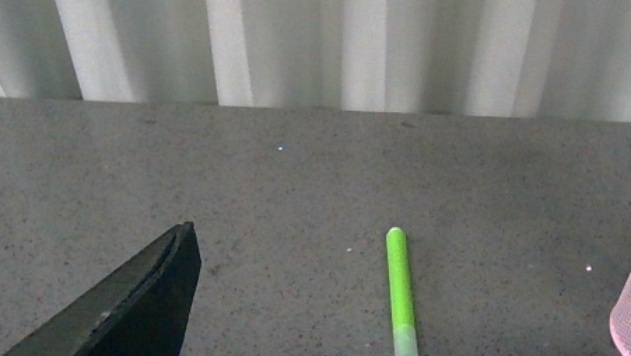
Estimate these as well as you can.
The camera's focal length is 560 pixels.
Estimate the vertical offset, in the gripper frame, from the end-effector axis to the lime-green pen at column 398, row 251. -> 23.8 cm down.
